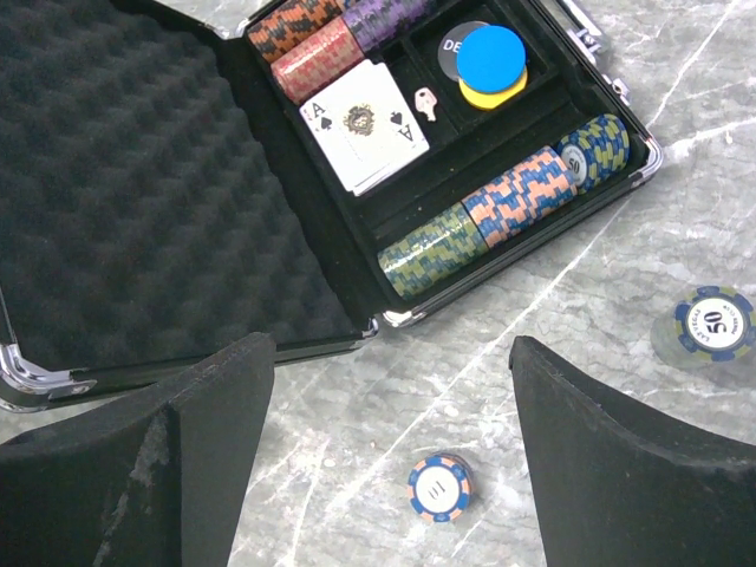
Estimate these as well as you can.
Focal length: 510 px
1. Report the distance the chip at [440, 483] lies ahead of the fingertips along the gripper's heading. Use metres. No need to be exact.
0.03 metres
2. Report the distance the blue disc at [493, 52] lies ahead of the fingertips along the gripper's heading. Use metres. No need to be exact.
0.29 metres
3. Report the distance the yellow disc at [482, 100] lies ahead of the fingertips along the gripper's heading. Use metres. No need to be exact.
0.27 metres
4. Report the distance the case lies ahead of the fingertips along the gripper's heading. Use metres. No need to be exact.
0.12 metres
